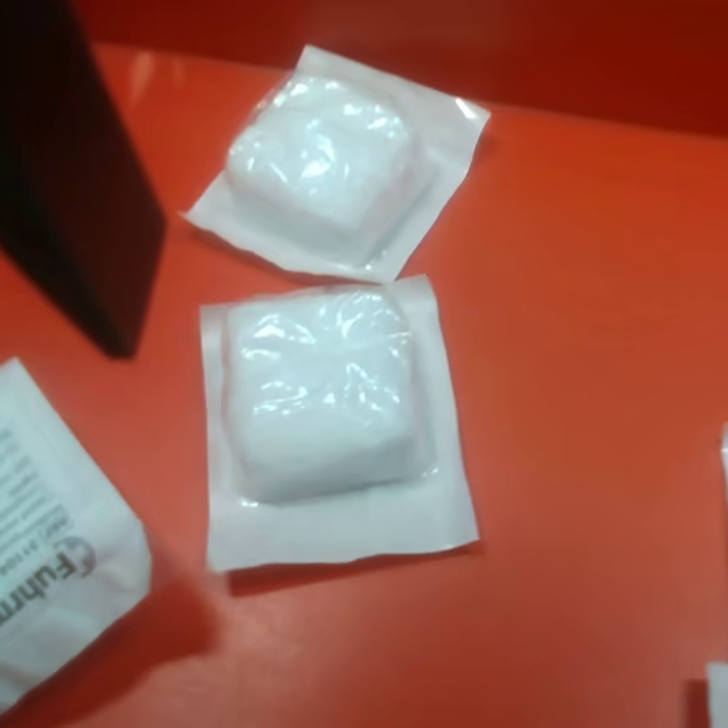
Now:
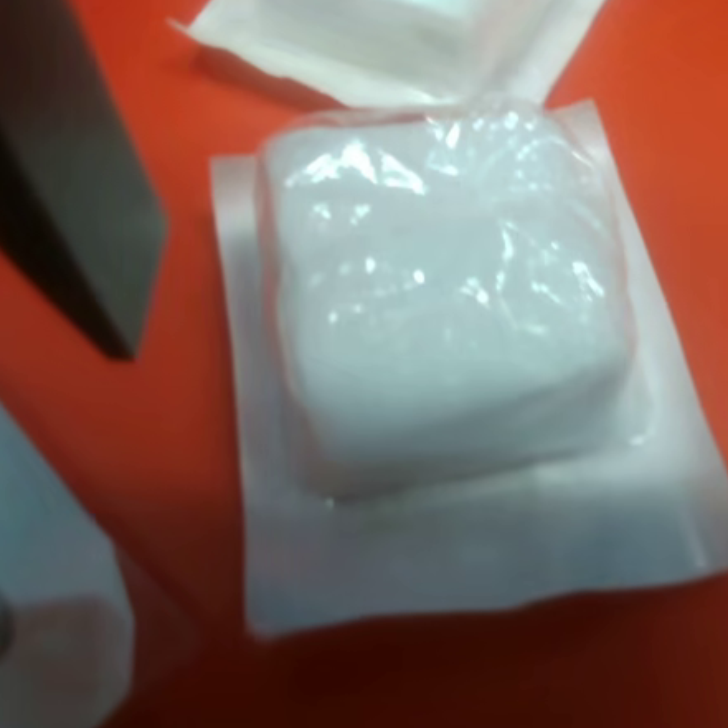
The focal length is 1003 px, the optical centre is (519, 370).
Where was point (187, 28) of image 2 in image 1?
[186, 214]
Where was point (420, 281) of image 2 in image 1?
[304, 394]
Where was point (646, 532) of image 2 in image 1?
[422, 526]
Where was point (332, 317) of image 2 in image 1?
[256, 412]
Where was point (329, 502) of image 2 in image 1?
[255, 504]
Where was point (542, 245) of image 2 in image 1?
[369, 375]
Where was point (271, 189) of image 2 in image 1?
[230, 336]
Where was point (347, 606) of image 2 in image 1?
[260, 559]
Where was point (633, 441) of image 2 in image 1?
[423, 475]
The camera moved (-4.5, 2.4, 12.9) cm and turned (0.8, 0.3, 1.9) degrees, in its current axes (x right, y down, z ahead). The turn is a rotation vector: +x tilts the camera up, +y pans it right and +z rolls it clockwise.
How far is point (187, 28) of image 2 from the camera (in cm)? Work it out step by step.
Match in image 1: (186, 214)
Lens distortion: small
Without the rotation = (186, 214) rotated by (-0.8, -0.3, -1.9) degrees = (176, 239)
Shift in y = 239 - 28 = 211 px
Pixels from centre = 239 - 370 = -131 px
Depth = (focal length * move down - pixels from centre * move ahead) / shift = (1003 * 2.4 - (-131) * 12.9) / 211 = (2407.2 - (-1689.9)) / 211 = 4097.1 / 211 = 19.4 cm
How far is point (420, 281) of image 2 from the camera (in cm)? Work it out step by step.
Match in image 1: (304, 394)
Lens distortion: small
Without the rotation = (304, 394) rotated by (-0.8, -0.3, -1.9) degrees = (300, 415)
Shift in y = 415 - 281 = 134 px
Pixels from centre = 415 - 370 = 45 px
Depth = (focal length * move down - pixels from centre * move ahead) / shift = (1003 * 2.4 - 45 * 12.9) / 134 = (2407.2 - 580.5) / 134 = 1826.7 / 134 = 13.6 cm
